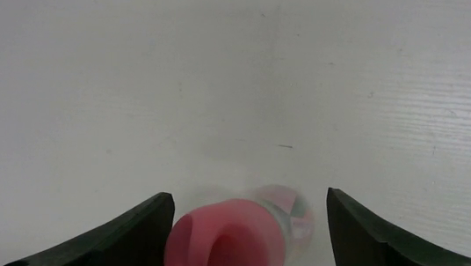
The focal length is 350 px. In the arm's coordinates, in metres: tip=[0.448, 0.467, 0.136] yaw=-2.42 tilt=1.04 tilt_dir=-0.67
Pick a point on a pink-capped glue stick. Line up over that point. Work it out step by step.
Pink-capped glue stick: pixel (228, 249)
Spot straight below the gripper: (296, 199)
Offset right in the image ≈ 0.000 m
Offset up in the image ≈ -0.018 m
Image right, in the arm's axes = (cos(yaw), sin(yaw)) = (cos(-2.42), sin(-2.42)) = (-0.751, -0.661)
Image up, in the arm's axes = (-sin(yaw), cos(yaw)) = (0.661, -0.751)
Move = offset right × image right + offset up × image up = 0.000 × (-0.751, -0.661) + (-0.018) × (0.661, -0.751) = (-0.012, 0.014) m
Goal = tip + move = (0.448, 0.467) + (-0.012, 0.014) = (0.436, 0.481) m
Distance to move = √((-0.012)² + 0.014²) = 0.018 m
Lined up before the move (within 0.02 m)? 0.018 < 0.02, so yes
